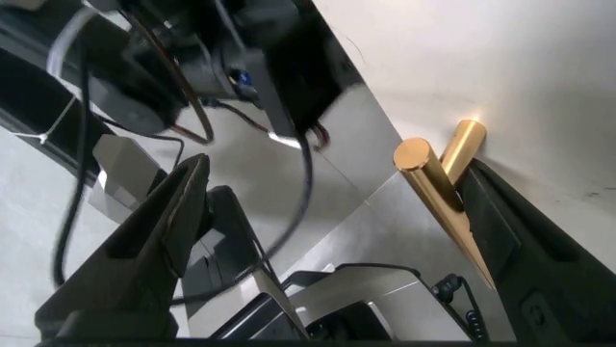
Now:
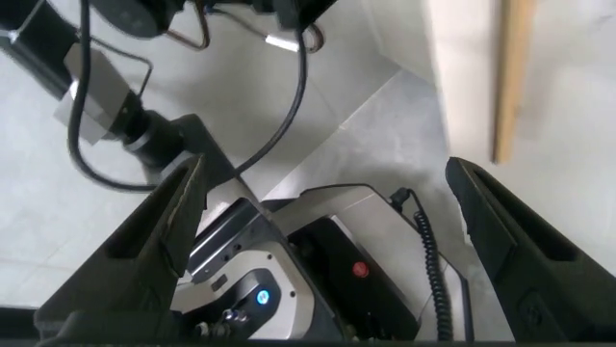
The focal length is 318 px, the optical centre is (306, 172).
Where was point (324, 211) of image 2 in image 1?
[360, 295]
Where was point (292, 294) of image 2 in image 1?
out of view
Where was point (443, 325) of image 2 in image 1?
out of view
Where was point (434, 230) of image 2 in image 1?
[491, 334]
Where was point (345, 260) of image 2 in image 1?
out of view
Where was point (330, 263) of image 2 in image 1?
out of view
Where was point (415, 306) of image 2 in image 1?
out of view
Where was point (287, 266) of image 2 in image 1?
out of view
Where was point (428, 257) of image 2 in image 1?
out of view
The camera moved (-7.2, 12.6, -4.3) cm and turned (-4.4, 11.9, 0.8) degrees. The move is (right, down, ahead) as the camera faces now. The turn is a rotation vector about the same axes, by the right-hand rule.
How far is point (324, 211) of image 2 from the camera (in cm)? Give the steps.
Match in image 1: (360, 295)
Lens distortion: small
With the camera's turn undone = (360, 295) rotated by (4.4, -11.9, -0.8) degrees = (294, 266)
Disparity in y = 266 − 211 = 55 px
Pixels from centre = 266 − 172 = 94 px
Depth = (focal length × move down − pixels from centre × move ahead) ÷ disparity = (318 × 12.6 − 94 × (-4.3)) ÷ 55 = (4006.8 − (-404.2)) ÷ 55 = 4411 ÷ 55 = 80.2 cm
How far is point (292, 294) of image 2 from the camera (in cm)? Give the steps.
Match in image 1: out of view, so can't triangulate
Depth by eye ≈ 55.3 cm
